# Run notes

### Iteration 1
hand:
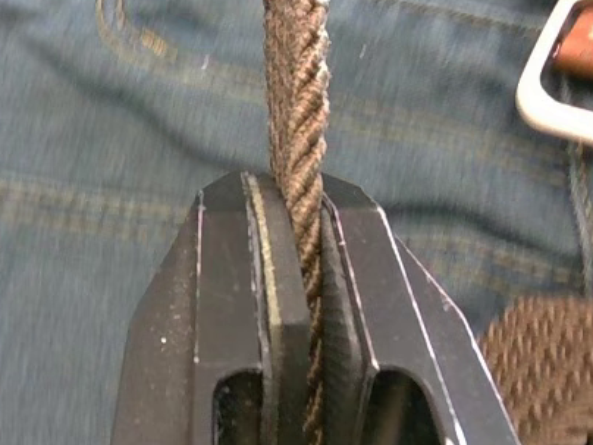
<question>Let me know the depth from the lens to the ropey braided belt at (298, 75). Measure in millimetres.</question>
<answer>76 mm</answer>
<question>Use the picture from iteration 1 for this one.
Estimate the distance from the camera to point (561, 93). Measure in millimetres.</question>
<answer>144 mm</answer>

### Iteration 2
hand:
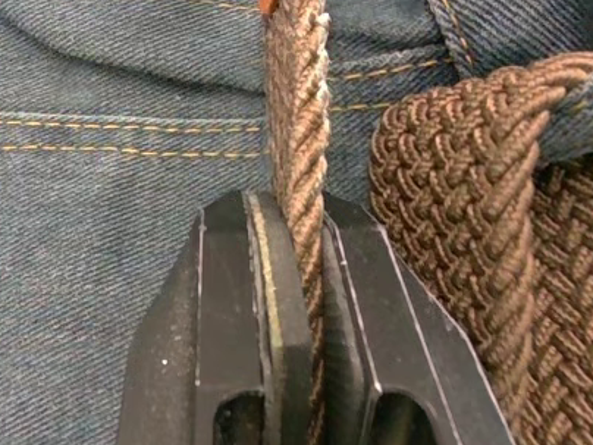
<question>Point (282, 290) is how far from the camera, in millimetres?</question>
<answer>67 mm</answer>
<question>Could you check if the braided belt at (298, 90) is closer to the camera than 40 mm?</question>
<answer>No</answer>

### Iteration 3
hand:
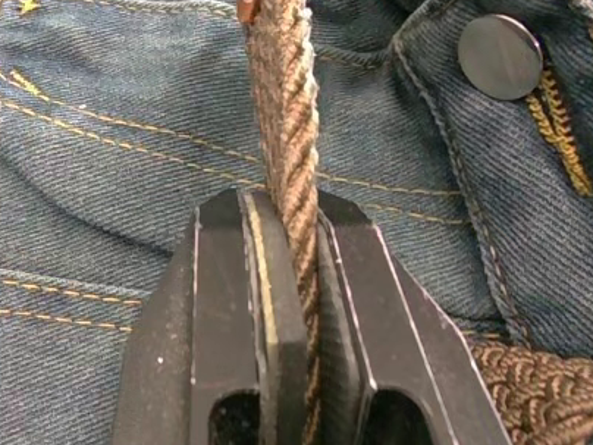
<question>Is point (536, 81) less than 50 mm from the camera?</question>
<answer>No</answer>
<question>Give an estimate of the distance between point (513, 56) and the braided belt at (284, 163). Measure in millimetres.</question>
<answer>53 mm</answer>
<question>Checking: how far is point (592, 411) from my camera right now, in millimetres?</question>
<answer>81 mm</answer>
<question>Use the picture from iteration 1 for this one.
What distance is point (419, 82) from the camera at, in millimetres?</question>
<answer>154 mm</answer>

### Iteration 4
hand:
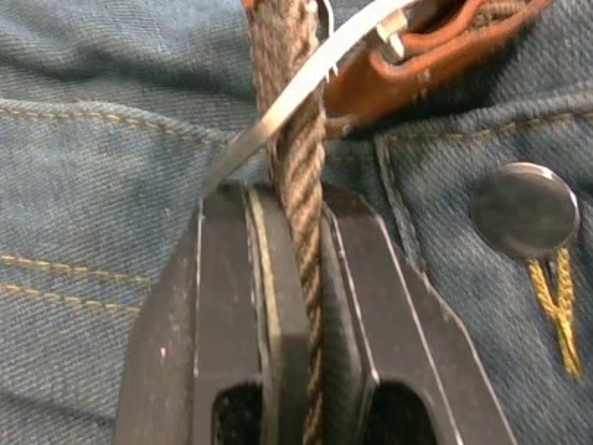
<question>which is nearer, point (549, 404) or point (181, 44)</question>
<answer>Point (549, 404)</answer>
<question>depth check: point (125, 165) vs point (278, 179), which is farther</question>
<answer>Point (125, 165)</answer>

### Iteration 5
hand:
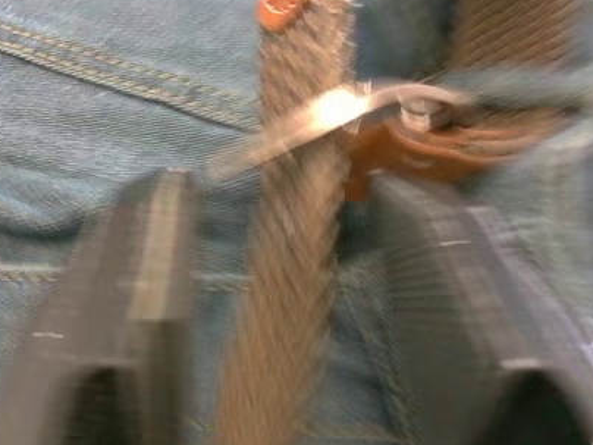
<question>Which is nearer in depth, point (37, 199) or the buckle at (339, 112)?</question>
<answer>The buckle at (339, 112)</answer>
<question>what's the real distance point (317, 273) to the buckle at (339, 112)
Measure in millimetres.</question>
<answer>25 mm</answer>
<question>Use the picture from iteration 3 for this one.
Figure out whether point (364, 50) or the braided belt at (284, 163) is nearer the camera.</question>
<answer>The braided belt at (284, 163)</answer>

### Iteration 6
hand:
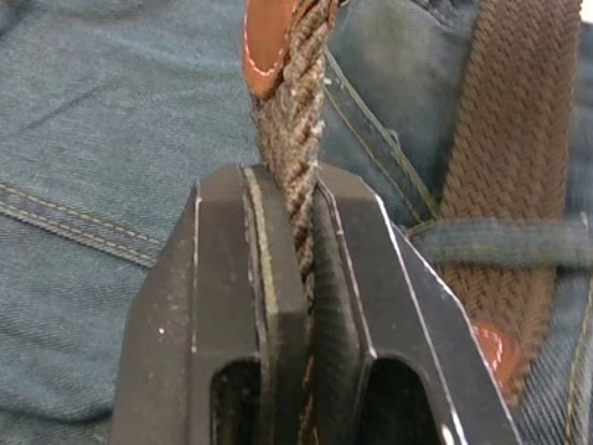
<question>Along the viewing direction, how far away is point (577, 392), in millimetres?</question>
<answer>165 mm</answer>
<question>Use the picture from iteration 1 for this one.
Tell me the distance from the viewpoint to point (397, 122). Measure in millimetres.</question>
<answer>150 mm</answer>
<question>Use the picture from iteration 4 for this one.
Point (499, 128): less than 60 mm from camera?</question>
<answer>No</answer>
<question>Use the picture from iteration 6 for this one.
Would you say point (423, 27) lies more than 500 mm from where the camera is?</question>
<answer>No</answer>
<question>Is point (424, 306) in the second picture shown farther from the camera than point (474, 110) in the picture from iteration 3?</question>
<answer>No</answer>
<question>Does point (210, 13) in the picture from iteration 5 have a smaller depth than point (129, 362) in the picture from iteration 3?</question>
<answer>No</answer>
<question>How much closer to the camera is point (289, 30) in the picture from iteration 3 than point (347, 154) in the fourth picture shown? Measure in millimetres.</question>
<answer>34 mm</answer>
